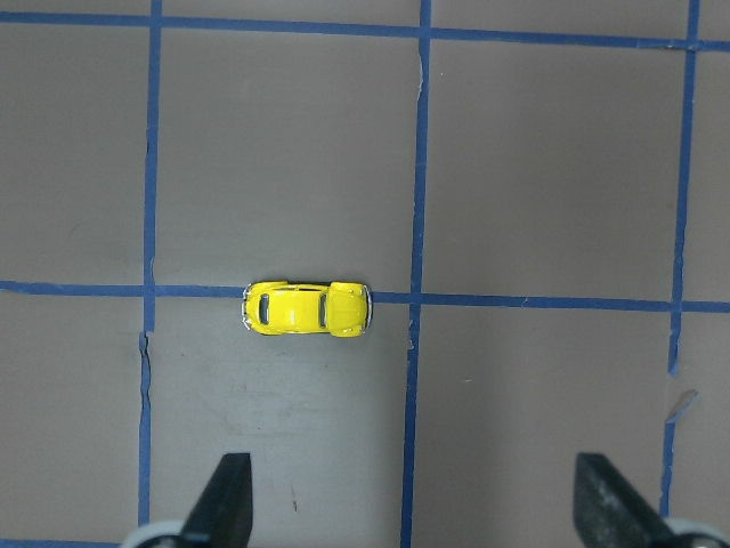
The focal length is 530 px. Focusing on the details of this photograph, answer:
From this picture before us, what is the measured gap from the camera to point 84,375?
18.88 inches

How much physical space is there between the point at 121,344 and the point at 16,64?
26.6 centimetres

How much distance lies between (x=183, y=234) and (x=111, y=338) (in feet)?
0.38

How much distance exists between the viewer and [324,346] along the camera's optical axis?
48.5cm

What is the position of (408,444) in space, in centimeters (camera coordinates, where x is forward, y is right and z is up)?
(48.8, 3.8, -15.5)

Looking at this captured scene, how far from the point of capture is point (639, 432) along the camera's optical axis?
1.613 feet

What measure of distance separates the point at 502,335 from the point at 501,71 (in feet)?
0.79

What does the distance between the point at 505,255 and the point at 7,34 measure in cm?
48.8

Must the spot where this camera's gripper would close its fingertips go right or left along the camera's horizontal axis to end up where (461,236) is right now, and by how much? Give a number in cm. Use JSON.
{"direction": "right", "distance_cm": 7.3}

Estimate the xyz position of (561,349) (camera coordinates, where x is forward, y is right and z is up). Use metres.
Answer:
(0.488, 0.179, -0.068)

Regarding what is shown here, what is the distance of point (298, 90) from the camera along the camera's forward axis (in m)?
0.47

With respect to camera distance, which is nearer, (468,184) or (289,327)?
(289,327)

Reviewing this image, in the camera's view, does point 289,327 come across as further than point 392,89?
No

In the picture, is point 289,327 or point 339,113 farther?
point 339,113

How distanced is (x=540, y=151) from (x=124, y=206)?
0.38 meters

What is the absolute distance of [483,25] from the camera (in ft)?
1.56

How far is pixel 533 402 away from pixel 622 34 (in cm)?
34.5

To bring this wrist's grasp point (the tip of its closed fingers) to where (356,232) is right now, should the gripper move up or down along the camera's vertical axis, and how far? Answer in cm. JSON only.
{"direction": "up", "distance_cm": 9.7}

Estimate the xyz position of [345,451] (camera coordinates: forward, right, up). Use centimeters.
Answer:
(48.7, -2.1, -16.1)

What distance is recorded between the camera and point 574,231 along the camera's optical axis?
19.08 inches

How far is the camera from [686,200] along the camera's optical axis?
19.11 inches

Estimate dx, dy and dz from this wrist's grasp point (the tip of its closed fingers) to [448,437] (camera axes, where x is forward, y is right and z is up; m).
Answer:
(0.329, 0.062, -0.092)

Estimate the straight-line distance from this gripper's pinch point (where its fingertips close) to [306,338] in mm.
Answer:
331

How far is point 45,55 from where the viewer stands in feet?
1.54

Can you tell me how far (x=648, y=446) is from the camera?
492mm
